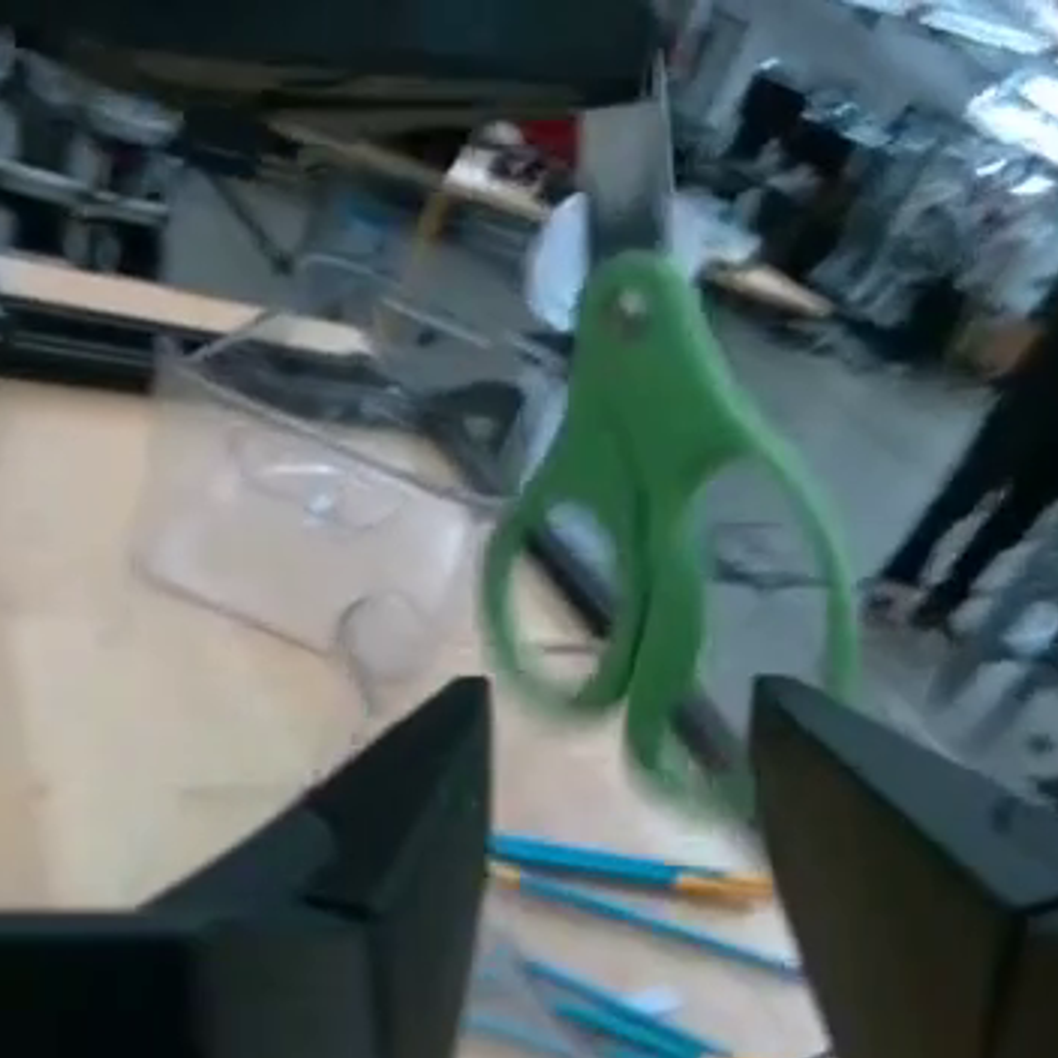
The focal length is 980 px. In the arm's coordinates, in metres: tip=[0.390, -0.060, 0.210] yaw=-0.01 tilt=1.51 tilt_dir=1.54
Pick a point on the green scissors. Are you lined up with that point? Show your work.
Green scissors: pixel (662, 422)
Spot straight below the gripper: below the picture
Error right in the picture ≈ -0.001 m
Error up in the picture ≈ 0.032 m
Picture right, in the arm's axes = (cos(yaw), sin(yaw)) = (cos(-0.01), sin(-0.01)) = (1.000, -0.010)
Picture up, in the arm's axes = (-sin(yaw), cos(yaw)) = (0.010, 1.000)
Move = error right × picture right + error up × picture up = -0.001 × (1.000, -0.010) + 0.032 × (0.010, 1.000) = (-0.001, 0.032) m
New position = tip + move = (0.390, -0.060) + (-0.001, 0.032) = (0.389, -0.028) m
Distance to move = √((-0.001)² + 0.032²) = 0.032 m
Lined up (within 0.02 m)? 0.032 ≥ 0.02, so no
